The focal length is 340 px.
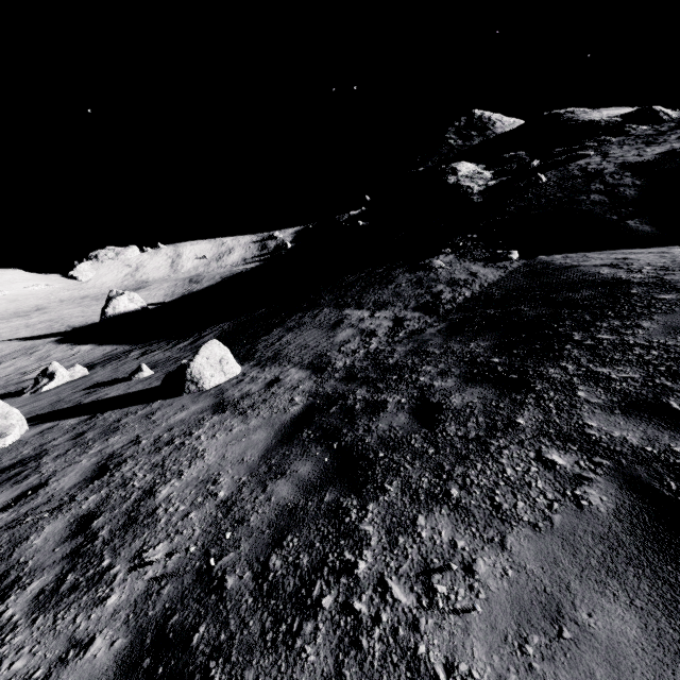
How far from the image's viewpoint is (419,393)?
4.61m

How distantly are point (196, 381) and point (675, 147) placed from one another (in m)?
24.1

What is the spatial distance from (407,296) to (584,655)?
10.3m

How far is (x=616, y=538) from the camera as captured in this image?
6.64ft

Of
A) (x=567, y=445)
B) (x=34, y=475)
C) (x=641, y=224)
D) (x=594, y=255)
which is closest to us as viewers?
(x=567, y=445)

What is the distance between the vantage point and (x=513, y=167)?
25344mm

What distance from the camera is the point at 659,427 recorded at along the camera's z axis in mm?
2715

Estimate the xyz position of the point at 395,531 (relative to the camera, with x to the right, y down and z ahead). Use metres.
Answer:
(0.41, 1.41, 2.50)

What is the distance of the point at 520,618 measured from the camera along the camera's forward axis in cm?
178

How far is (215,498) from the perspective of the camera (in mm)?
3740

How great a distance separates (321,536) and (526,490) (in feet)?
5.26

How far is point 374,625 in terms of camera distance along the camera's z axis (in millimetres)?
1934

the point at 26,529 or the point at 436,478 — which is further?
the point at 26,529

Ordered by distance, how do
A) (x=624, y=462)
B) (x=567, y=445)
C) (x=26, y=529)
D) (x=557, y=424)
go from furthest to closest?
1. (x=26, y=529)
2. (x=557, y=424)
3. (x=567, y=445)
4. (x=624, y=462)

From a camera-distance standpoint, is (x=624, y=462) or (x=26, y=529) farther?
(x=26, y=529)

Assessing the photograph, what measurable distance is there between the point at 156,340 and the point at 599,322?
85.6ft

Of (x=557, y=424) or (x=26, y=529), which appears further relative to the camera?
(x=26, y=529)

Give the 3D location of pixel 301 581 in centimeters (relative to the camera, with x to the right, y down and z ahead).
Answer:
(-27, 168, 236)

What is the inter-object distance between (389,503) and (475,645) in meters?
1.14

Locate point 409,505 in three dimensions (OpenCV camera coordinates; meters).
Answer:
(0.55, 1.31, 2.71)

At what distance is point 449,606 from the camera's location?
75.7 inches

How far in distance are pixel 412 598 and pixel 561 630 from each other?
0.75 meters

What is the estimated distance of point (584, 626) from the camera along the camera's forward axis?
168cm
